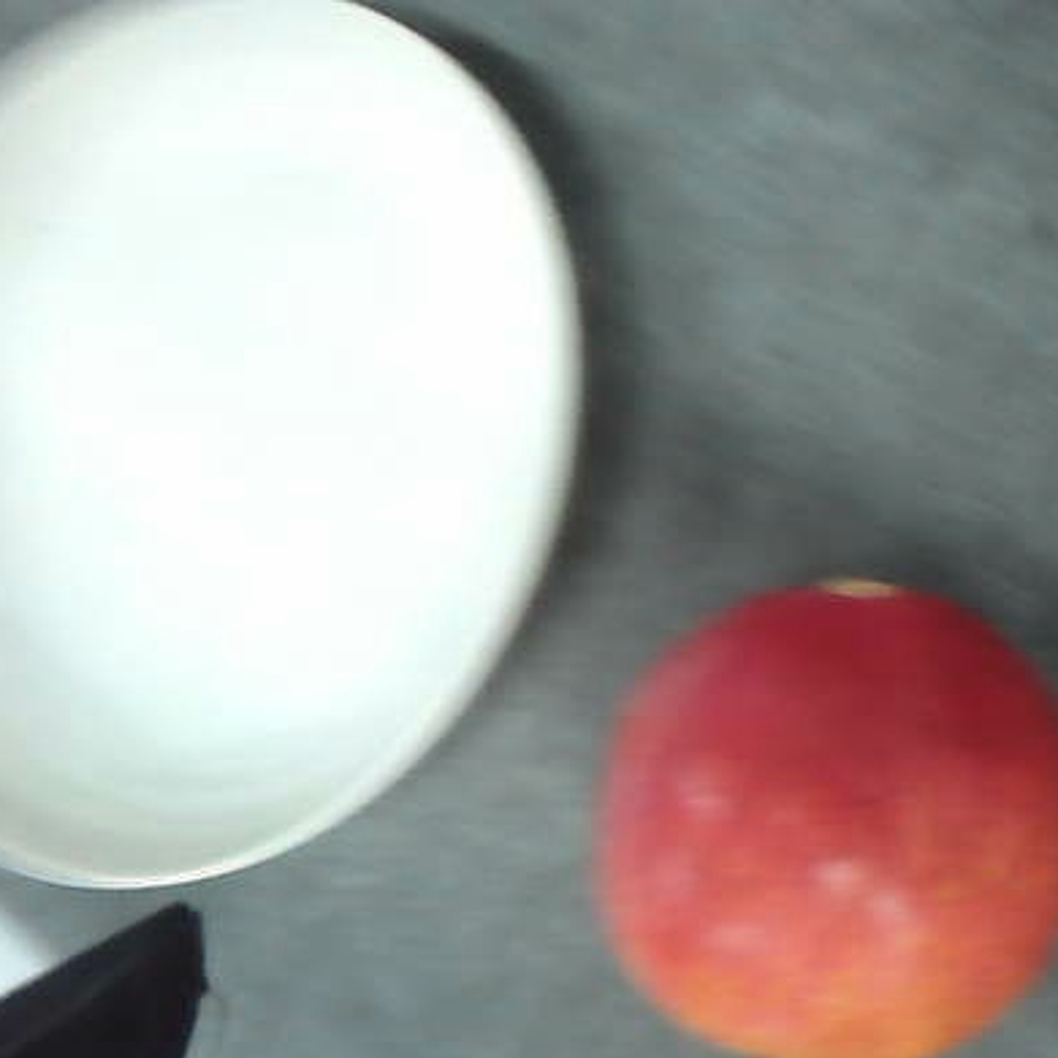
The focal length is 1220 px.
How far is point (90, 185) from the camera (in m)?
0.31
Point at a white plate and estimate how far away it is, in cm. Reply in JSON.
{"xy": [185, 432], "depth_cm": 29.7}
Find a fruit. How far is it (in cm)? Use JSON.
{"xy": [842, 820], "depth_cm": 16.8}
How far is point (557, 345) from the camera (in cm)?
25.5
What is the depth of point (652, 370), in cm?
26.5
